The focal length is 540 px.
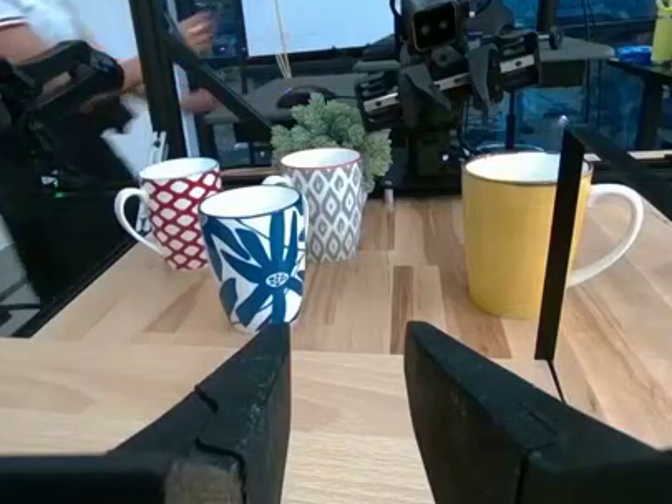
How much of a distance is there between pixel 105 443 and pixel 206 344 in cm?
16.8

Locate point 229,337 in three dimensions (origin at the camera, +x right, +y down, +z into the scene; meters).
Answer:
(-0.088, 0.071, 0.440)

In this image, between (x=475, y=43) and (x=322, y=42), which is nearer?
(x=475, y=43)

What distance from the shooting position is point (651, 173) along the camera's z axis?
20.1 centimetres

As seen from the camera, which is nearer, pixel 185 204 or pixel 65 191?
pixel 185 204

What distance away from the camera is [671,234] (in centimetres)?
57.7

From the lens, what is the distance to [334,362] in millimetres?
323

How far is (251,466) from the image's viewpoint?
0.06 meters

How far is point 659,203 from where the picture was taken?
18.5cm

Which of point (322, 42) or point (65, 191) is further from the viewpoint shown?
point (322, 42)

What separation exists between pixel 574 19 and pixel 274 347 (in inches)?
146.59

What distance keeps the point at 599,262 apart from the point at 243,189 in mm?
294

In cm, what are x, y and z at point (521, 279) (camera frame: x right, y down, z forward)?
(14.3, 2.1, 42.6)

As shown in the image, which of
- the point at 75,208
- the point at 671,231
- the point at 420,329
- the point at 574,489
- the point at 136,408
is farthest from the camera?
the point at 75,208

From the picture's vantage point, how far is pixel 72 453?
26.3cm

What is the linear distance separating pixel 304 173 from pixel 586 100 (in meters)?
3.15

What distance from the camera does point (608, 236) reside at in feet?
1.92

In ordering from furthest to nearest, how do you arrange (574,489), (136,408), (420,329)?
(136,408)
(420,329)
(574,489)

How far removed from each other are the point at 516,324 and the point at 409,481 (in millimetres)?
232

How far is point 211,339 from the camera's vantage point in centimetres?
43.8

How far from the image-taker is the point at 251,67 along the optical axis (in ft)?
10.68

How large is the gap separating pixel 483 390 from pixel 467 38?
1.760 ft

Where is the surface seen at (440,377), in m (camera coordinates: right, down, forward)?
(0.016, 0.019, 0.085)
